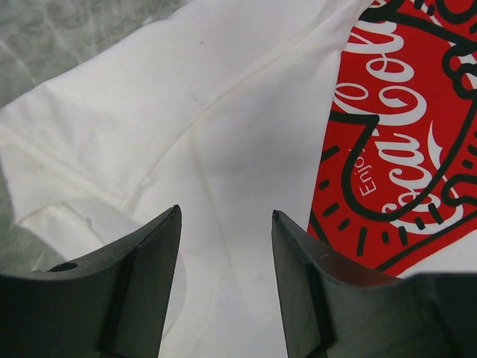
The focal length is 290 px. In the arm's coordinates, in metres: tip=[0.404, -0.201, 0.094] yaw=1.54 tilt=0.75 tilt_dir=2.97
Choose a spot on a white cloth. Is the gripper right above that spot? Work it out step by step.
White cloth: at (201, 113)
Spot straight below the gripper: (217, 189)
Error right in the image: about -0.012 m
Error up in the image: about 0.058 m
Image right, in the arm's axes = (cos(yaw), sin(yaw)) = (cos(1.54), sin(1.54)) = (0.031, 1.000)
Image up, in the arm's axes = (-sin(yaw), cos(yaw)) = (-1.000, 0.031)
Move = error right * image right + error up * image up = -0.012 * (0.031, 1.000) + 0.058 * (-1.000, 0.031) = (-0.058, -0.010) m
New position = tip + move = (0.404, -0.201) + (-0.058, -0.010) = (0.346, -0.211) m
Length of the move = sqrt((-0.058)^2 + (-0.010)^2) = 0.059 m
Lined up (within 0.02 m)? 0.059 >= 0.02, so no
